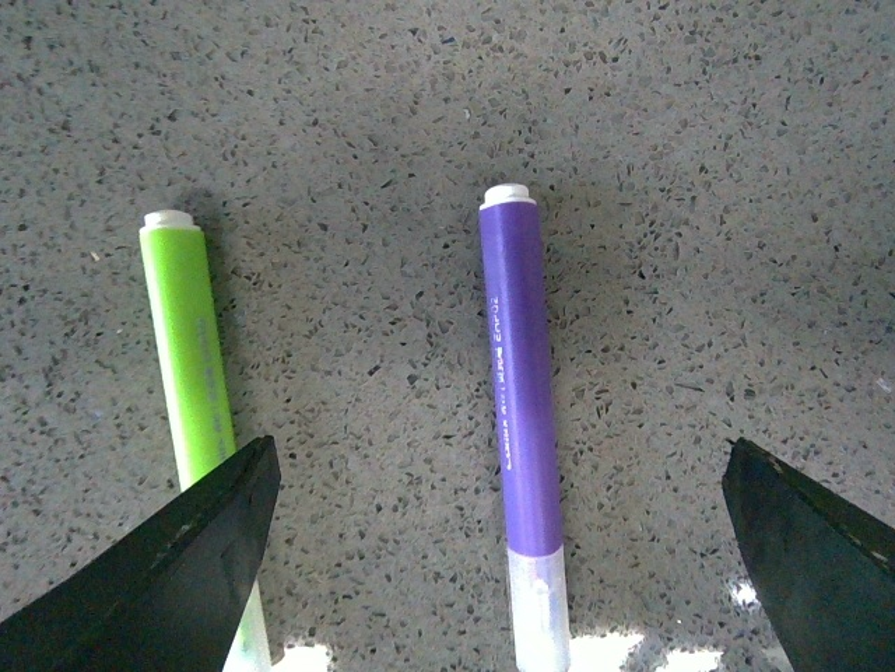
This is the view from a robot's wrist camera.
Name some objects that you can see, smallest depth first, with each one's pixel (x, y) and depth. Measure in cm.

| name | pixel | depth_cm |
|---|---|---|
| purple marker | [512, 248] | 14.2 |
| green marker | [175, 262] | 14.2 |

